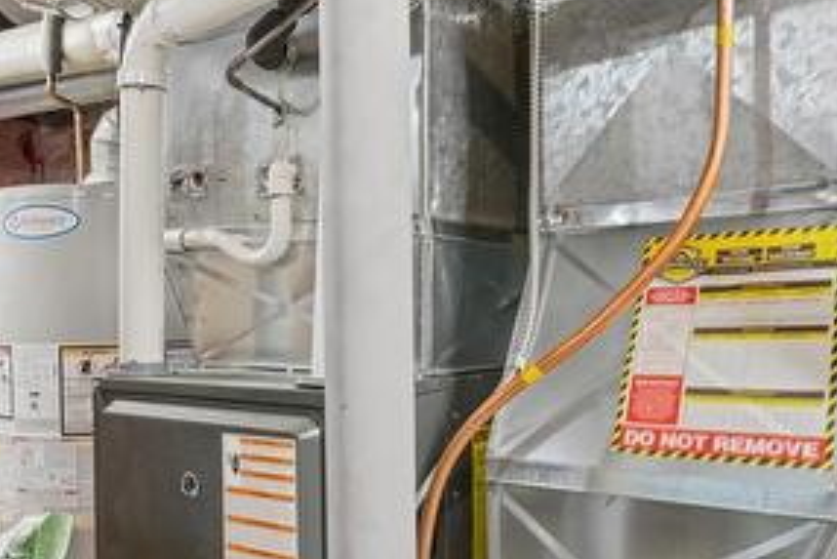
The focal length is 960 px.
Q1. Determine the distance from the white water heater at column 48, row 443 to the warning label on duct at column 738, row 349. (in metres) Round it. Digits only.
A1. 1.6

Q2. The warning label on duct at column 738, row 349 width in metres? Round it. Digits only.
A2. 0.3

Q3. Of the warning label on duct at column 738, row 349 and the white water heater, which one is farther from the camera?
A3. white water heater

